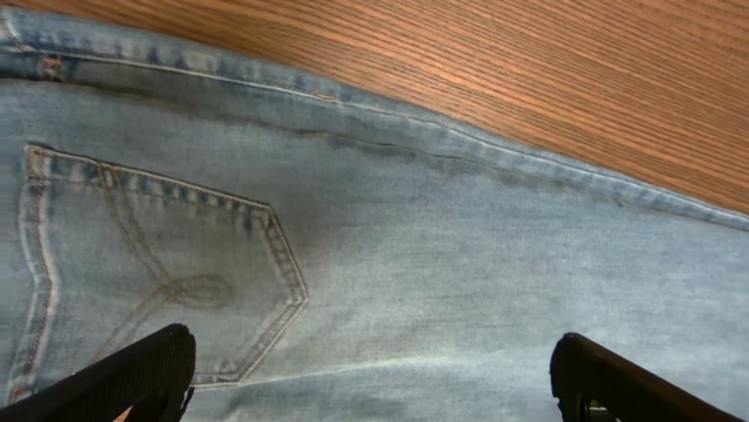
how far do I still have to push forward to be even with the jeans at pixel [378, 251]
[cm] About 14.8 centimetres
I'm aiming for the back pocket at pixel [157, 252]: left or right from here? Left
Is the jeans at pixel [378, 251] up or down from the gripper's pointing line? Down
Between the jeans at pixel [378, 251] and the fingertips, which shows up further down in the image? The fingertips
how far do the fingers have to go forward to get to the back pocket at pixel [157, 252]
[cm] About 12.5 centimetres
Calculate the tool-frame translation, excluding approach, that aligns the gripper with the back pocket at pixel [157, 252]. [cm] Left 13.3 centimetres, then down 5.1 centimetres
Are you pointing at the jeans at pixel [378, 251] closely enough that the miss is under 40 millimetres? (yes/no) No
